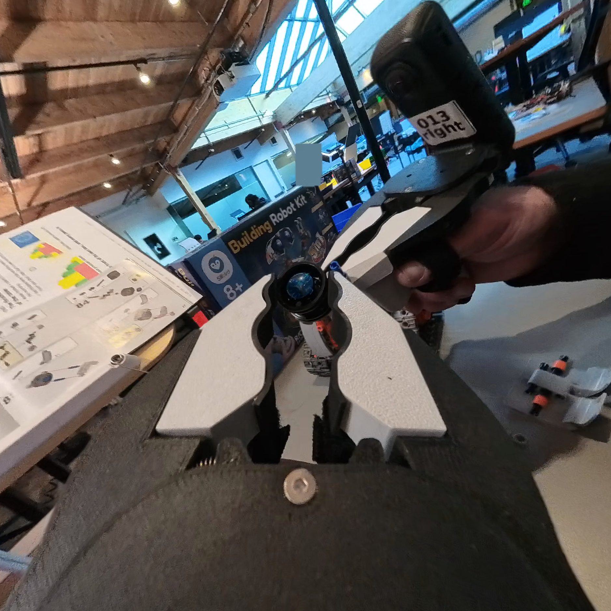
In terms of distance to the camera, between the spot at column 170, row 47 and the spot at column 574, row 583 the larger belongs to the spot at column 170, row 47.
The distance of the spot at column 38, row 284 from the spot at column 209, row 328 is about 370 millimetres.
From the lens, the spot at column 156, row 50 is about 3208 millimetres away.
